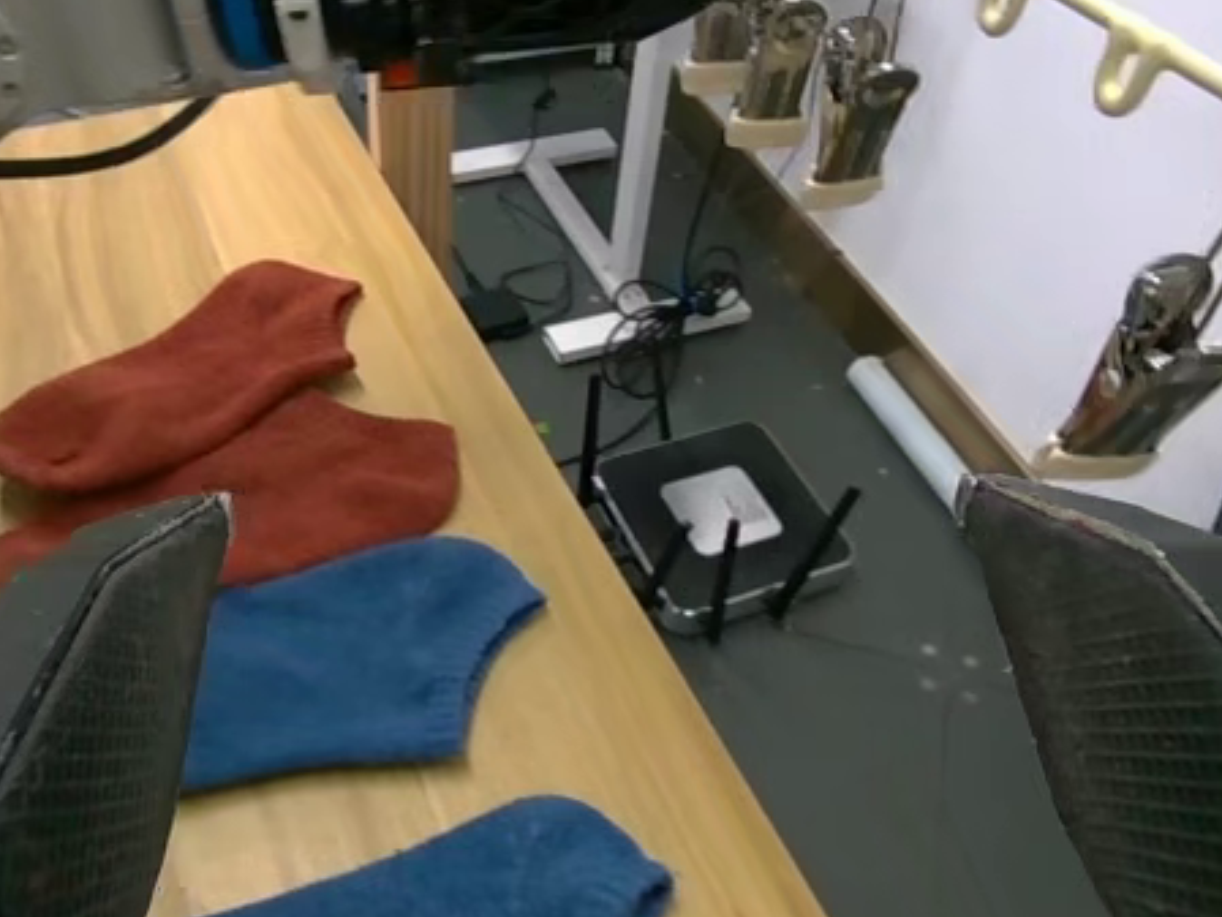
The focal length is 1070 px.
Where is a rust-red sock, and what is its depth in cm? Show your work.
Location: (145, 409)
Opposite edges: (19, 480), (358, 283)
Span in pixels = sqrt((358 - 19)**2 + (480 - 283)**2) = 392 px
Actual span ~ 18.4 cm
Depth = focal length * actual span / span in pixels = 1070 * 18.4 / 392 = 50.2 cm
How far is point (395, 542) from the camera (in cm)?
42.6
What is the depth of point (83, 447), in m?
0.447
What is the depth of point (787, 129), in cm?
31.7
